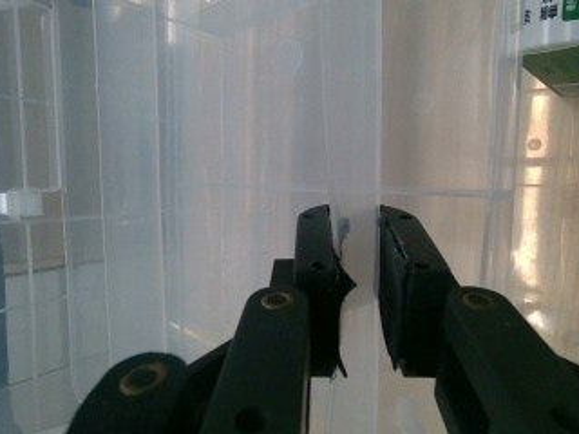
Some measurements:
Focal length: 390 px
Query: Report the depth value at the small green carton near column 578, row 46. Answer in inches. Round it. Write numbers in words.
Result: Five inches
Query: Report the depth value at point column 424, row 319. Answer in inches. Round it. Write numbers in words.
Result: Three inches
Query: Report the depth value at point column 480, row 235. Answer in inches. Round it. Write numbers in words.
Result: Nine inches
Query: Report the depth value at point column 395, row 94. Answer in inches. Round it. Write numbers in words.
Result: Eleven inches
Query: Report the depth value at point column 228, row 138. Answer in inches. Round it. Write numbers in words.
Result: Nine inches
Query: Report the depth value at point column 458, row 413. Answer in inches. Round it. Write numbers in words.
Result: Three inches
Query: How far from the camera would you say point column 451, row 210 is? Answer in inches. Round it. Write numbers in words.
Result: Ten inches
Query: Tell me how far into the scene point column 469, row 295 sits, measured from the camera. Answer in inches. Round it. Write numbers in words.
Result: Three inches
